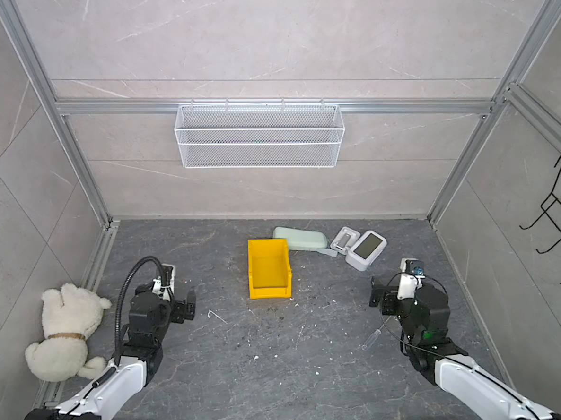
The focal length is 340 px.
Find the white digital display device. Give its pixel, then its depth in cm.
(370, 247), 109.4 cm
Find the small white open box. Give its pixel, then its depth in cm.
(342, 243), 114.4 cm
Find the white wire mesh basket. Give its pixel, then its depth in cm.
(202, 142), 102.4 cm
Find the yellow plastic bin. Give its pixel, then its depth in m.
(270, 276), 1.112 m
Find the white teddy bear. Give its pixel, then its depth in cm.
(72, 312), 89.2 cm
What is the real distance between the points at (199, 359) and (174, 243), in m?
0.420
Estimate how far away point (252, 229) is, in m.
1.207
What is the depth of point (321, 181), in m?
1.151
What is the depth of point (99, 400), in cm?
48.8
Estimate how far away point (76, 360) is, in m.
0.847
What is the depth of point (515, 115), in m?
0.903
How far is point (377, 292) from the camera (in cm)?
79.8
